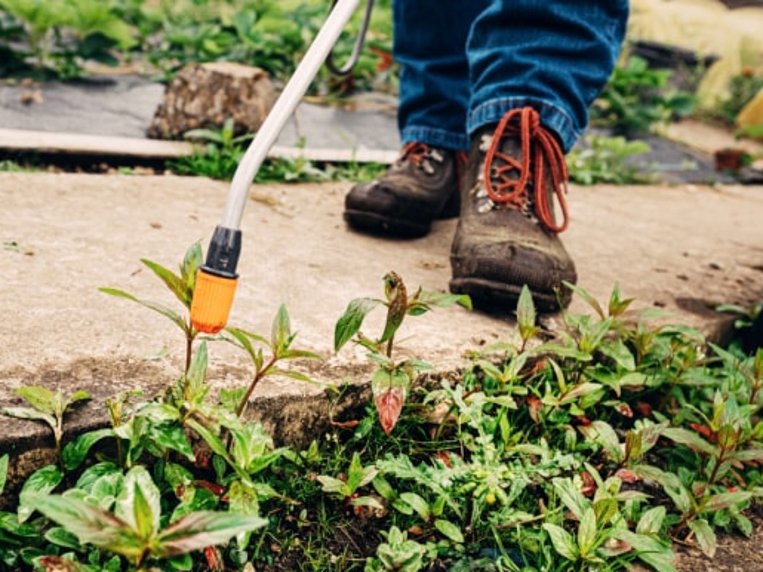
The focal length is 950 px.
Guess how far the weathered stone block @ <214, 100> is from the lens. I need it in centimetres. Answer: Approximately 128 centimetres.
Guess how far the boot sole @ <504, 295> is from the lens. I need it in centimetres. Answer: Approximately 84 centimetres.
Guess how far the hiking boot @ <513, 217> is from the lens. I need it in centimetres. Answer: Approximately 88 centimetres.
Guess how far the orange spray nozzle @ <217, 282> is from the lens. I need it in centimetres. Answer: Approximately 65 centimetres.
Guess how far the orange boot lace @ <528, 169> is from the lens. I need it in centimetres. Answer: Approximately 89 centimetres.
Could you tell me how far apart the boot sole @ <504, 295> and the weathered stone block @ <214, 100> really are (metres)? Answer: approx 0.60 metres
